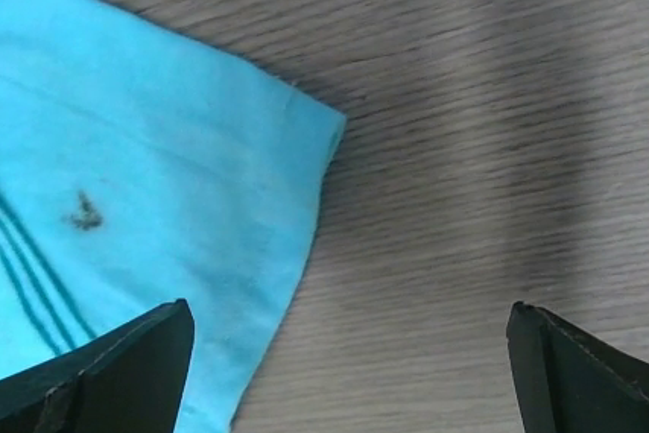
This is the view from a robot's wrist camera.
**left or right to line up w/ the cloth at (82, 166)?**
left

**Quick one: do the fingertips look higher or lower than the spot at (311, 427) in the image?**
Higher.

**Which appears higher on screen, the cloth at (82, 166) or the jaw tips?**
The cloth at (82, 166).

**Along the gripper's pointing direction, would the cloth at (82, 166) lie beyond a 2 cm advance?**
Yes.

